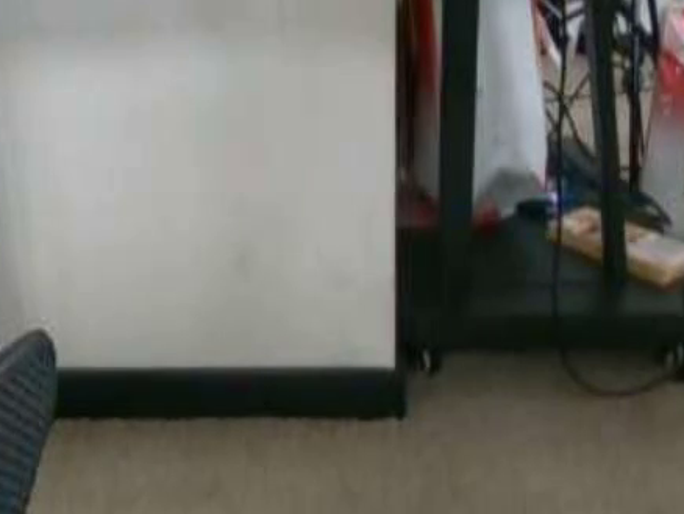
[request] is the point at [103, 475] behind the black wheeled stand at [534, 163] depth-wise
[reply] no
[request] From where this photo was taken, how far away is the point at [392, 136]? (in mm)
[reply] Its depth is about 822 mm.
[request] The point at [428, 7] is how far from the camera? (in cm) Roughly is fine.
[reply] That's 100 cm.
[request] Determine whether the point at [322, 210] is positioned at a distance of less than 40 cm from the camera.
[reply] no
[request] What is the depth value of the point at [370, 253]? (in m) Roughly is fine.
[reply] About 0.86 m.
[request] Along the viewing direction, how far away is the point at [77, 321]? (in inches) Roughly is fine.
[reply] Estimated at 34 in.
